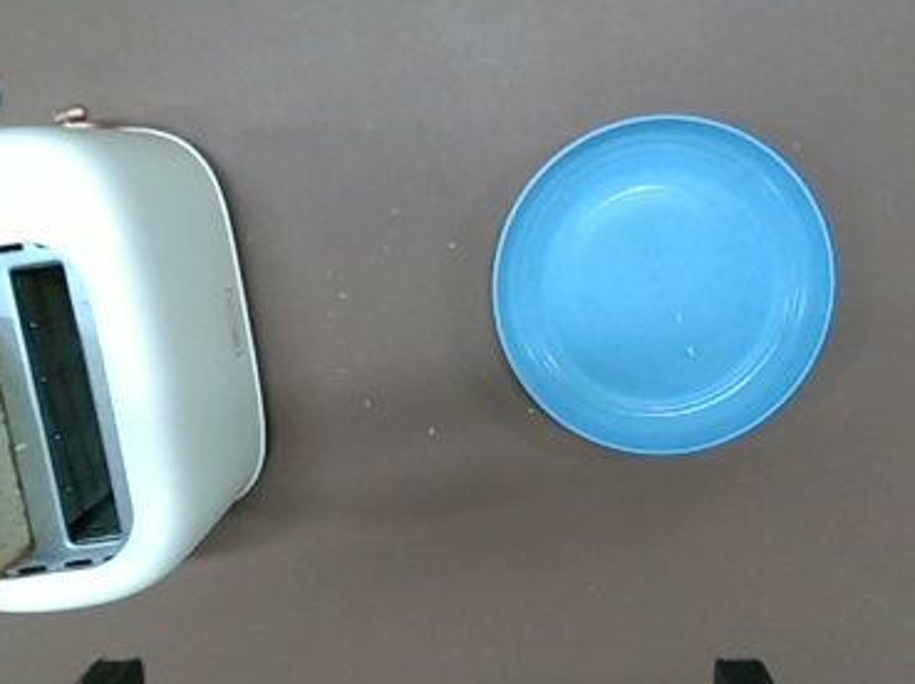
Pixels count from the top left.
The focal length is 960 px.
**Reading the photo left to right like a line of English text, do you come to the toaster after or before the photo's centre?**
before

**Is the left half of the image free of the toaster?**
no

